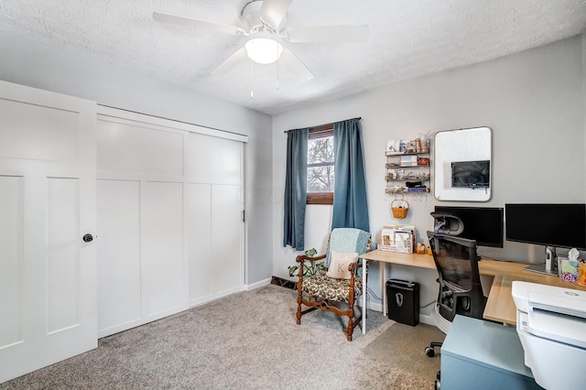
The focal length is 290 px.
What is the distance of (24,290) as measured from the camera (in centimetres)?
211

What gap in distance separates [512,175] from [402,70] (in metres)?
1.38

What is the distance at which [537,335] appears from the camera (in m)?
1.04

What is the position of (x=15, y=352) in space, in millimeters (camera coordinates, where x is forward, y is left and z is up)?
(2047, 1972, -1121)

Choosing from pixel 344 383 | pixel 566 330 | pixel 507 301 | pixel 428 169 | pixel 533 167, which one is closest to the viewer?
pixel 566 330

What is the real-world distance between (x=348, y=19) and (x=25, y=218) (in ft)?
9.02

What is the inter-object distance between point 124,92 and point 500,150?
3525mm

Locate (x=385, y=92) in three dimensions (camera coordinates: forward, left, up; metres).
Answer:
(3.24, -1.03, 1.15)

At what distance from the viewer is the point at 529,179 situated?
2.43m

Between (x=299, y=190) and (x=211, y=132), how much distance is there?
1348mm

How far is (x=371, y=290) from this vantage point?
3330mm

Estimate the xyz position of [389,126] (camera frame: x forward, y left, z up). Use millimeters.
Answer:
(3211, -1076, 759)

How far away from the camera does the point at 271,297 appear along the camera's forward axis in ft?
12.1

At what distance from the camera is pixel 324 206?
3.78 metres

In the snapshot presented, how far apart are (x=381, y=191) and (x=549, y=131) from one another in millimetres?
1508

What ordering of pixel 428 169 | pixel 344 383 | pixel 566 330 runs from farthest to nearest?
pixel 428 169 > pixel 344 383 > pixel 566 330

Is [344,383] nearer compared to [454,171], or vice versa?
[344,383]

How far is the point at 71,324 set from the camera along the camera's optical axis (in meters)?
2.31

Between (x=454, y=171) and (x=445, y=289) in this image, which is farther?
(x=454, y=171)

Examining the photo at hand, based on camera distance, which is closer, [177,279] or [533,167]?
[533,167]

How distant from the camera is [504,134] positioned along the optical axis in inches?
100

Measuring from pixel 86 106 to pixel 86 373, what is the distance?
2.07 meters

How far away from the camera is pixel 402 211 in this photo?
9.96ft
